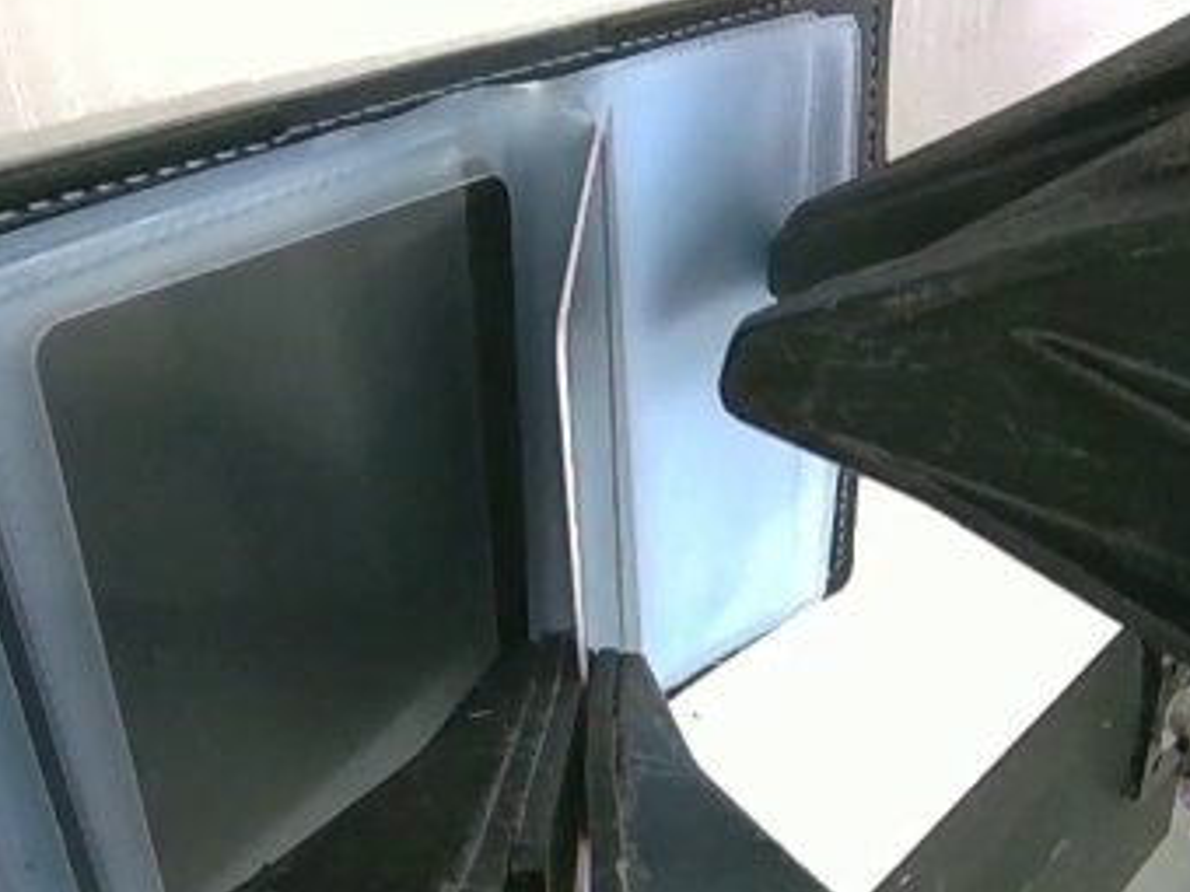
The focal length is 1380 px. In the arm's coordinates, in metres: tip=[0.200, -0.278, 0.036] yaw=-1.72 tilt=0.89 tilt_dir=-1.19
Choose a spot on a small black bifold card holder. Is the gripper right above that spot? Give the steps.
Small black bifold card holder: at (127, 484)
Spot straight below the gripper: (457, 594)
Offset right in the image ≈ -0.039 m
Offset up in the image ≈ 0.029 m
Image right, in the arm's axes = (cos(yaw), sin(yaw)) = (cos(-1.72), sin(-1.72)) = (-0.149, -0.989)
Image up, in the arm's axes = (-sin(yaw), cos(yaw)) = (0.989, -0.149)
Move = offset right * image right + offset up * image up = -0.039 * (-0.149, -0.989) + 0.029 * (0.989, -0.149) = (0.034, 0.034) m
New position = tip + move = (0.200, -0.278) + (0.034, 0.034) = (0.234, -0.244) m
Distance to move = sqrt(0.034^2 + 0.034^2) = 0.048 m
Lined up (within 0.02 m)? 0.048 >= 0.02, so no
